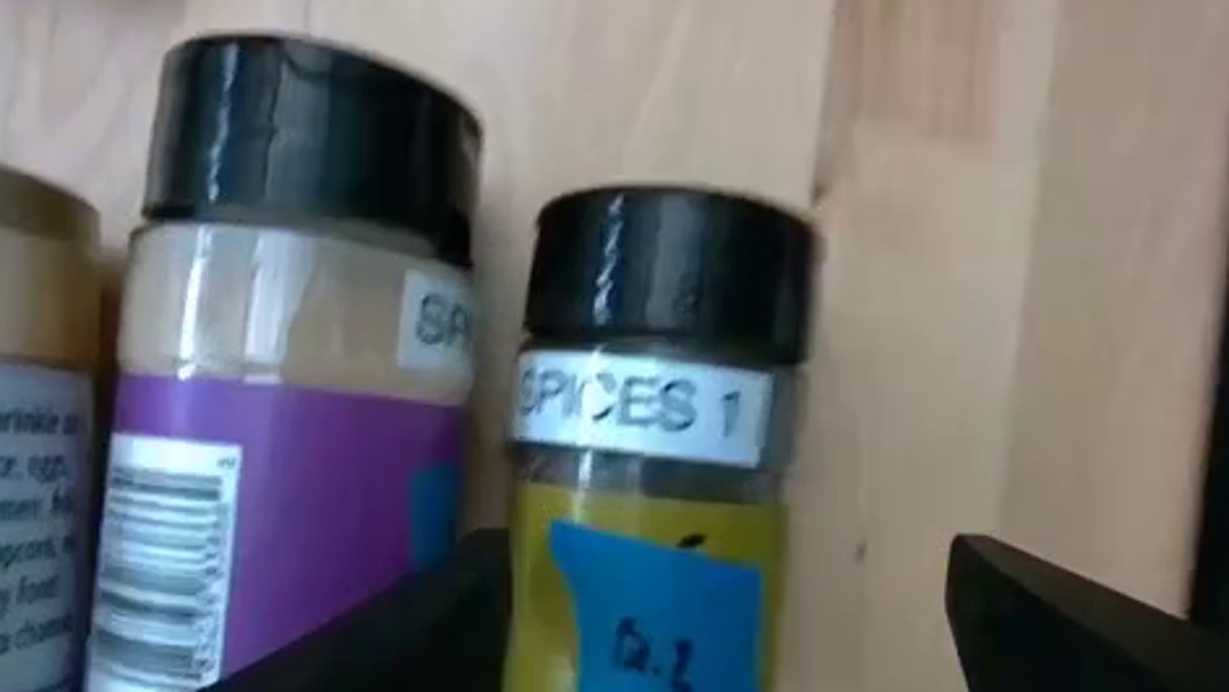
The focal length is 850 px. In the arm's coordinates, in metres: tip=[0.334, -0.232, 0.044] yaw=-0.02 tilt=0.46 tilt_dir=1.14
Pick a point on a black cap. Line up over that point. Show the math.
Black cap: at (671, 262)
Going straight down, the gripper lands at: (699, 568)
Error right in the picture ≈ -0.004 m
Error up in the picture ≈ 0.042 m
Picture right, in the arm's axes = (cos(yaw), sin(yaw)) = (cos(-0.02), sin(-0.02)) = (1.000, -0.020)
Picture up, in the arm's axes = (-sin(yaw), cos(yaw)) = (0.020, 1.000)
Move = error right · picture right + error up · picture up = -0.004 · (1.000, -0.020) + 0.042 · (0.020, 1.000) = (-0.003, 0.042) m
Target = tip + move = (0.334, -0.232) + (-0.003, 0.042) = (0.331, -0.190) m
Length of the move = √((-0.003)² + 0.042²) = 0.042 m
Lined up before moving (within 0.02 m)? 0.042 ≥ 0.02, so no
